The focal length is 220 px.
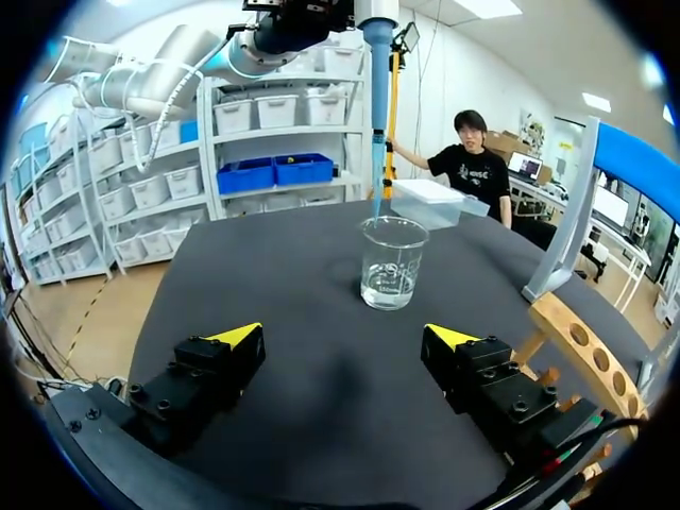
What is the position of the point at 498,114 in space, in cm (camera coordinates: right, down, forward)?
(238.5, -207.2, 238.1)

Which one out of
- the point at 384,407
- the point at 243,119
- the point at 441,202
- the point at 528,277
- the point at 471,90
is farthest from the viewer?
the point at 471,90

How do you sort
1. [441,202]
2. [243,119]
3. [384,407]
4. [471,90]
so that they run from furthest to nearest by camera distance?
[471,90]
[243,119]
[441,202]
[384,407]

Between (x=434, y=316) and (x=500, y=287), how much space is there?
0.124 metres

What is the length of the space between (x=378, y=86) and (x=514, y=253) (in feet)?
1.237

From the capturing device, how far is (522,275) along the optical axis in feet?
0.879

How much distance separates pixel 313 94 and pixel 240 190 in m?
0.853

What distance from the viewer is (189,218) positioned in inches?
59.96

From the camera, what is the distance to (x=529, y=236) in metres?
0.949

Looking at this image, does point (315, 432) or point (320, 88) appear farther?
point (320, 88)

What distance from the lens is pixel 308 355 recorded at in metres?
0.178

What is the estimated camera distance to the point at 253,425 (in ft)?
0.377

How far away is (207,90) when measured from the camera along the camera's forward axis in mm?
1012

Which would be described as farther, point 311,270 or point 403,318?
point 311,270

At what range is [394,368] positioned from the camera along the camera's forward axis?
166 mm

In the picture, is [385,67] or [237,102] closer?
[385,67]

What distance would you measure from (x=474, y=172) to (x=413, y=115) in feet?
4.301

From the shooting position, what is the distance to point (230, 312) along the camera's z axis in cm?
21.4

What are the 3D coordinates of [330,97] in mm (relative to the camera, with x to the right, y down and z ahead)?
(-93, -1038, 1289)

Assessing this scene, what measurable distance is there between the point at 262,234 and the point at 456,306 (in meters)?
0.322

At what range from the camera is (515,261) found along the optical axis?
0.301 meters

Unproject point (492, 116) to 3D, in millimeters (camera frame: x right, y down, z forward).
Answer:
(2209, -1970, 2369)

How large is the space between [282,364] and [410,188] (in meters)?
0.367
